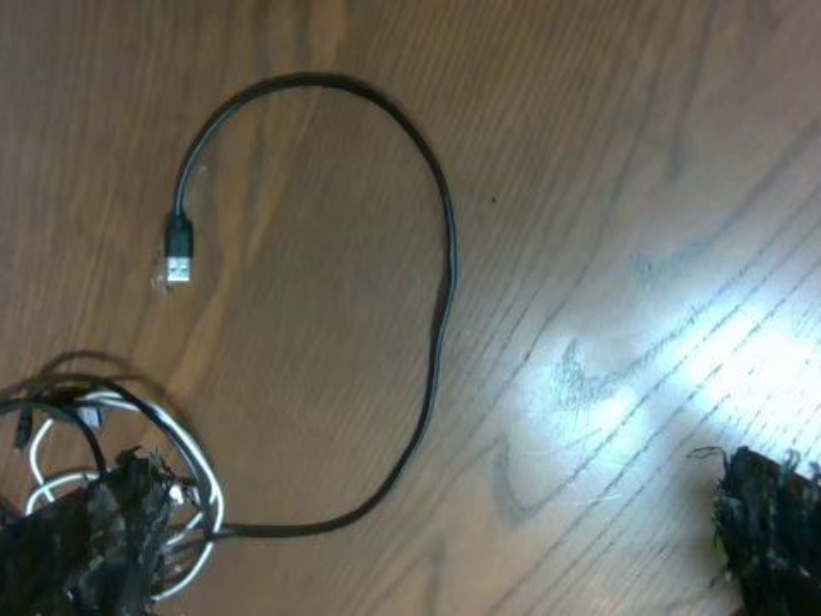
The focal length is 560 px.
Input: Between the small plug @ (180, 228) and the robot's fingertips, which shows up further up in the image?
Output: In the image, the small plug @ (180, 228) appears further up.
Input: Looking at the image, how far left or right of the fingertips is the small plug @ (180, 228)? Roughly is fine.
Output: 14 cm left to line up with the small plug @ (180, 228).
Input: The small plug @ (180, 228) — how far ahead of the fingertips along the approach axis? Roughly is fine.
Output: Estimated 23 cm.
